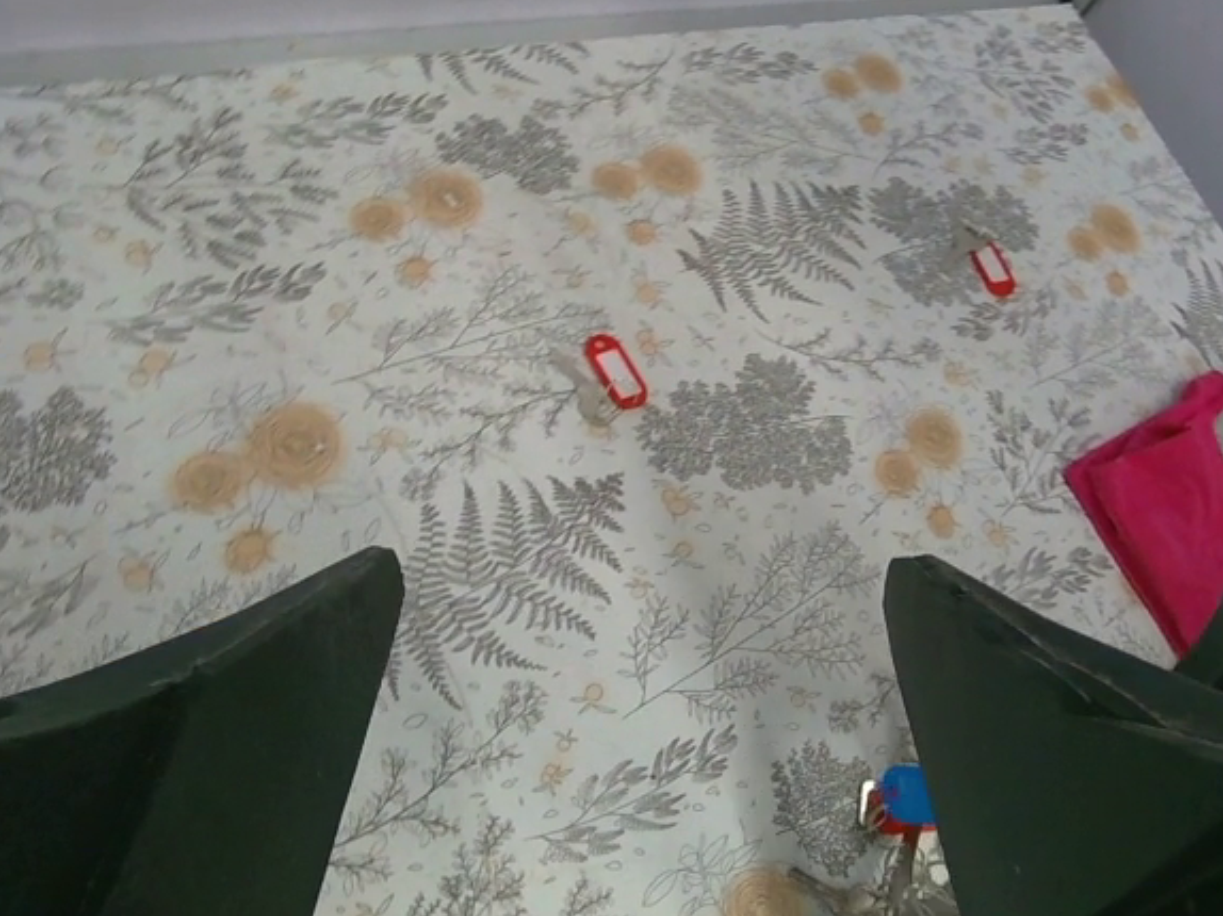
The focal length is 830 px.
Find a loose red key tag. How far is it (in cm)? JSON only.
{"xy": [614, 367], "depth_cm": 46.5}
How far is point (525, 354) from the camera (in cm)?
45.5
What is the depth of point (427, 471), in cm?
41.5
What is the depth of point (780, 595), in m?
0.446
